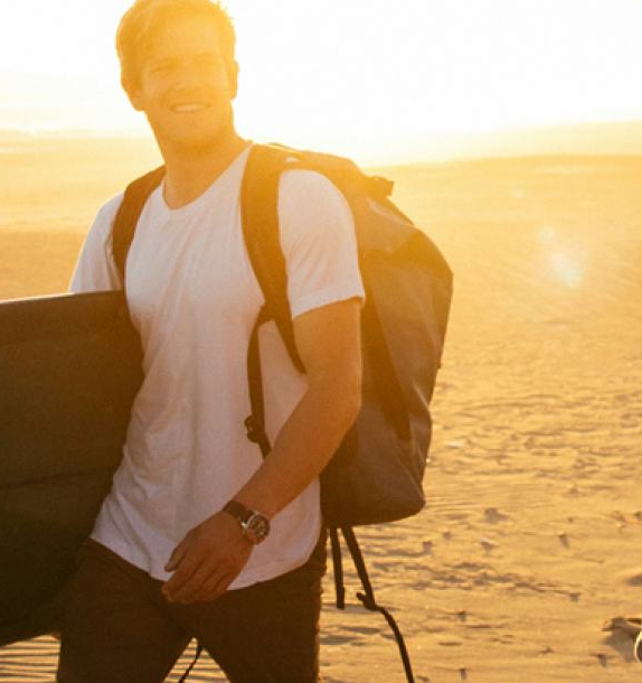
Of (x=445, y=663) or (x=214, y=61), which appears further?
(x=445, y=663)

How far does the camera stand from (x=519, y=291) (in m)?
15.3

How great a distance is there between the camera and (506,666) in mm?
5609

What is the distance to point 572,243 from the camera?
60.0 feet

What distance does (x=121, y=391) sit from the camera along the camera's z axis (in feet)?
10.2

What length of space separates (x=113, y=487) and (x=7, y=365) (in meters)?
0.32

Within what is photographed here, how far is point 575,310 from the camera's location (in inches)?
562

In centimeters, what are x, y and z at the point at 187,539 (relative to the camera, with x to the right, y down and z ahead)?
(-24, 36, 295)

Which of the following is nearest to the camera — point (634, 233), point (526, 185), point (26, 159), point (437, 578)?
point (437, 578)

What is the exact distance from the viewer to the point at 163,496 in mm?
3063

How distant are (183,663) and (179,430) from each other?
122 inches

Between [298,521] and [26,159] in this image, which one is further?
[26,159]

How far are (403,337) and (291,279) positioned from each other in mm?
327

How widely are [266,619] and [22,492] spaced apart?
54cm

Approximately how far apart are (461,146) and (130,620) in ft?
127

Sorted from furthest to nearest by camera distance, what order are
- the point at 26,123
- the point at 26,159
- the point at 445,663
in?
the point at 26,123
the point at 26,159
the point at 445,663

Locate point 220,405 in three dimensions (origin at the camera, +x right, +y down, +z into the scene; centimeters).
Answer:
(-19, 12, 302)

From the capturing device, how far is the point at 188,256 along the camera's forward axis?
9.93 feet

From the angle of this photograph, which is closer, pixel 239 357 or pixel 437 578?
pixel 239 357

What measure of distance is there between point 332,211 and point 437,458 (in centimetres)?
625

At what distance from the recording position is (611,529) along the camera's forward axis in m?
7.53

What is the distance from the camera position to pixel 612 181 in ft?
85.6

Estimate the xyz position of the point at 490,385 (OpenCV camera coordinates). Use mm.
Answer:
(1206, 315, 11289)
